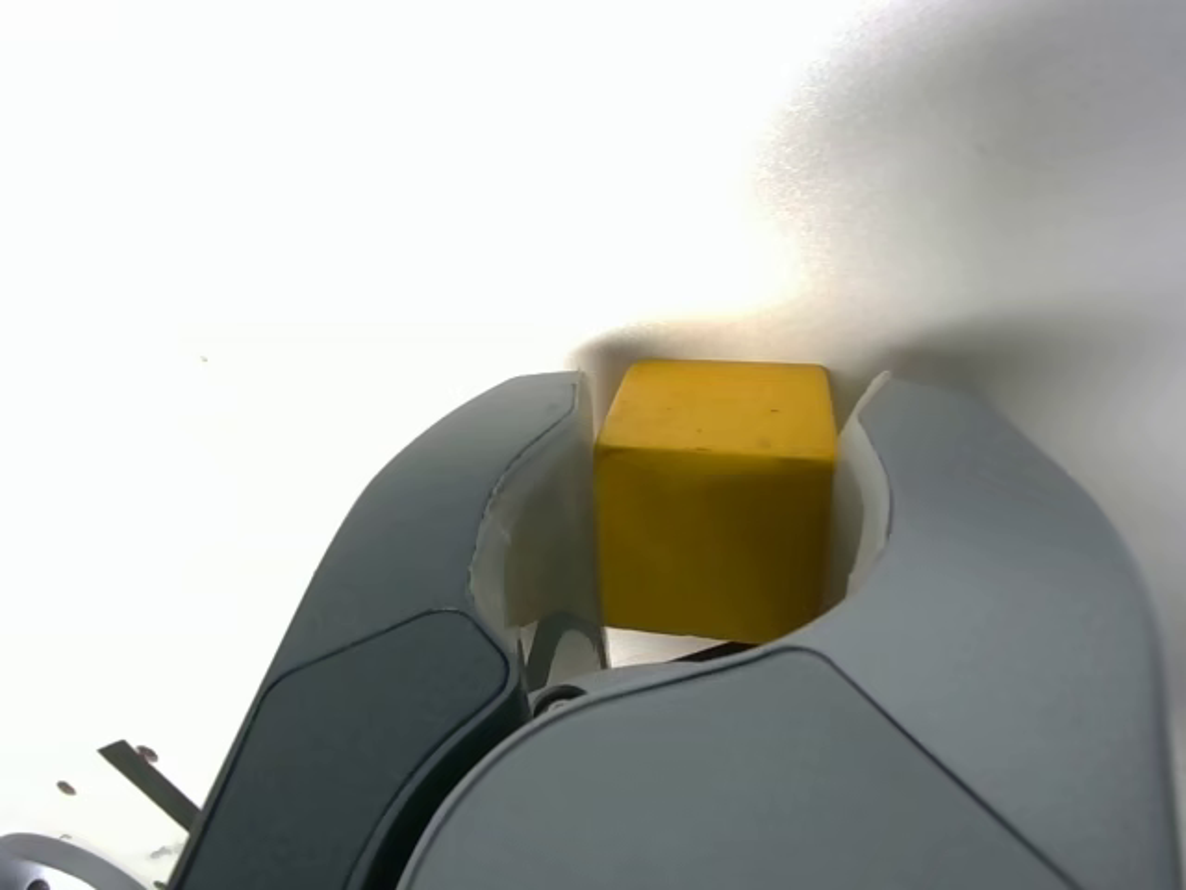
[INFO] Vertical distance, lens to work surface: 5.6 inches
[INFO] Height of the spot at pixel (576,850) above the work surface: 4.5 inches
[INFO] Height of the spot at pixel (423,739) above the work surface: 4.1 inches
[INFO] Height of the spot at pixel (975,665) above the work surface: 3.7 inches
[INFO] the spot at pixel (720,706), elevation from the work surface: 4.0 inches
